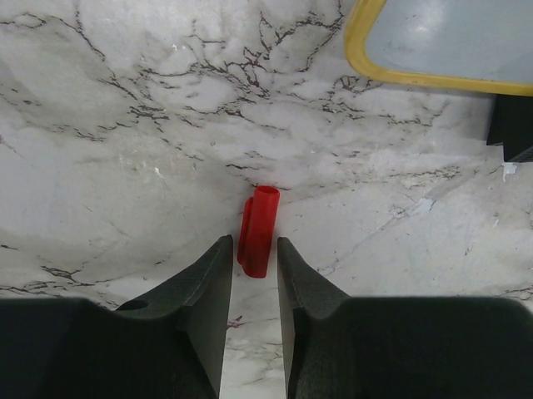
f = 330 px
Q1. Can the hand, opened 1 inch, get around the red marker cap seen at (261, 207)?
A1. Yes

Q2. Work out how far the red marker cap seen at (261, 207) is from the camera's viewpoint. Round it.
A2. 5 inches

